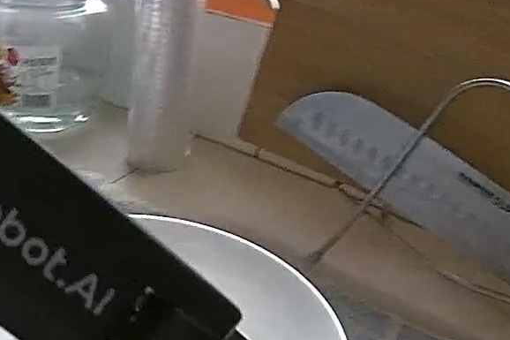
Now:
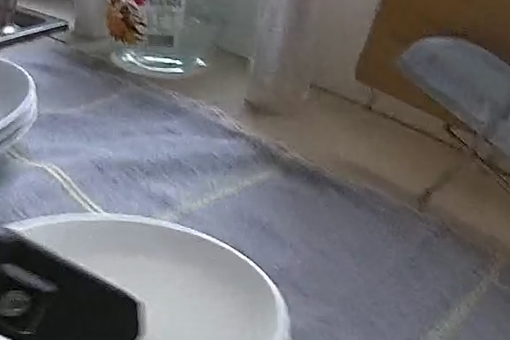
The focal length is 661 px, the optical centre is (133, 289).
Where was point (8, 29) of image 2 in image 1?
out of view
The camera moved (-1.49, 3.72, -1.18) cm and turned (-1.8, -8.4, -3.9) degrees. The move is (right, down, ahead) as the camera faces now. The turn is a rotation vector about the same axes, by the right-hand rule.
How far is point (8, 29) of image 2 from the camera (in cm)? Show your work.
Match in image 1: out of view, so can't triangulate
Depth ~ 62.8 cm
